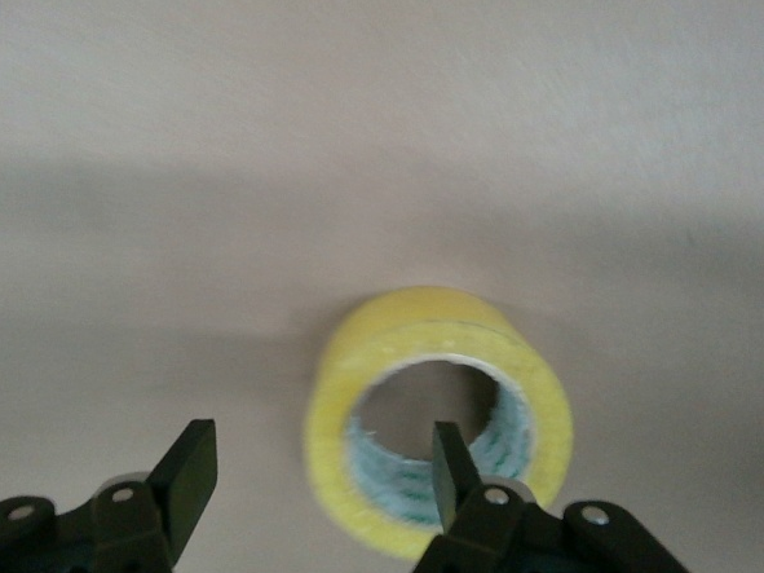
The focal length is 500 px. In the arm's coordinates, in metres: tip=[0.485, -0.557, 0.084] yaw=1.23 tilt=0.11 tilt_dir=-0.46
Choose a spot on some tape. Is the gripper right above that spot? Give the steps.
Tape: at (374, 492)
Where the gripper would land: (328, 418)
Offset right in the image ≈ 0.018 m
Offset up in the image ≈ -0.041 m
Image right, in the arm's axes = (cos(yaw), sin(yaw)) = (cos(1.23), sin(1.23)) = (0.334, 0.942)
Image up, in the arm's axes = (-sin(yaw), cos(yaw)) = (-0.942, 0.334)
Move = offset right × image right + offset up × image up = 0.018 × (0.334, 0.942) + (-0.041) × (-0.942, 0.334) = (0.045, 0.003) m
Target = tip + move = (0.485, -0.557) + (0.045, 0.003) = (0.530, -0.554) m
Distance to move = √(0.045² + 0.003²) = 0.045 m
Lined up (within 0.02 m)? 0.045 ≥ 0.02, so no
